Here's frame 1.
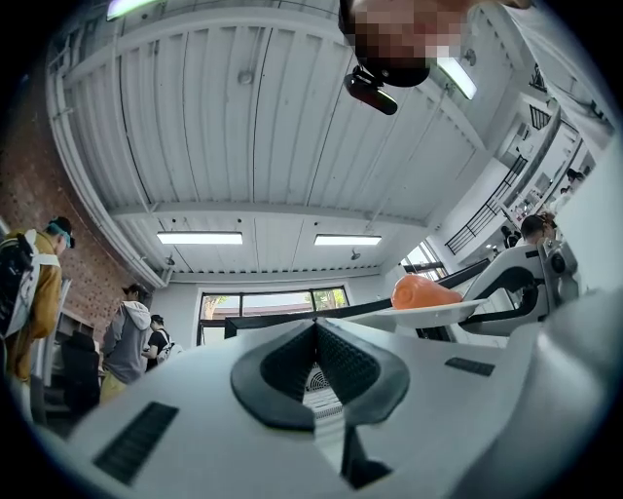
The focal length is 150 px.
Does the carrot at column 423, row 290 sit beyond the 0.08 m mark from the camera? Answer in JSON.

{"result": true}

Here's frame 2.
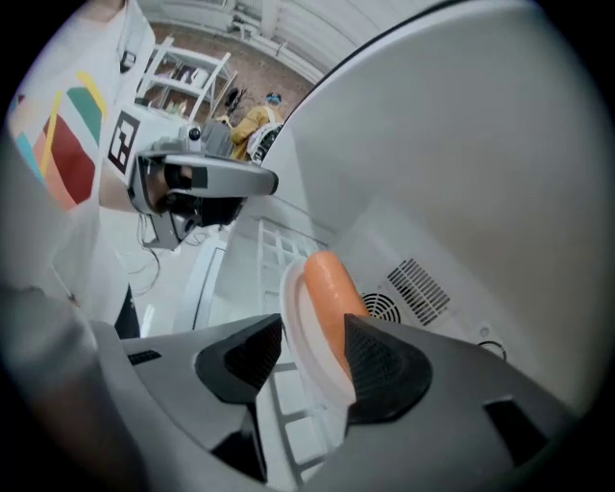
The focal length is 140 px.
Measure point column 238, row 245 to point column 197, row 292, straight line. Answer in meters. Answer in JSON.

{"result_m": 0.27}

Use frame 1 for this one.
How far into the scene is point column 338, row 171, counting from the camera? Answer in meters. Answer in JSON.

{"result_m": 1.67}

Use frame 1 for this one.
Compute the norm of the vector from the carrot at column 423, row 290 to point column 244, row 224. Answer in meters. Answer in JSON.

{"result_m": 2.25}

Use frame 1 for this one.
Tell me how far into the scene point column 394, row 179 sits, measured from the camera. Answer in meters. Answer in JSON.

{"result_m": 1.88}

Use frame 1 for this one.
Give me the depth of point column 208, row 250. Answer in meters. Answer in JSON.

{"result_m": 2.32}

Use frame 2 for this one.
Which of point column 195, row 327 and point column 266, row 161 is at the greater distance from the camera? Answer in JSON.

{"result": "point column 195, row 327"}

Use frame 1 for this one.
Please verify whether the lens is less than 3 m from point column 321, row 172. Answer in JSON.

{"result": true}

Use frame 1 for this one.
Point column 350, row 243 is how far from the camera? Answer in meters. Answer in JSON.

{"result_m": 2.28}

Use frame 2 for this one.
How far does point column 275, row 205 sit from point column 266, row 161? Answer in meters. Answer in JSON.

{"result_m": 0.07}

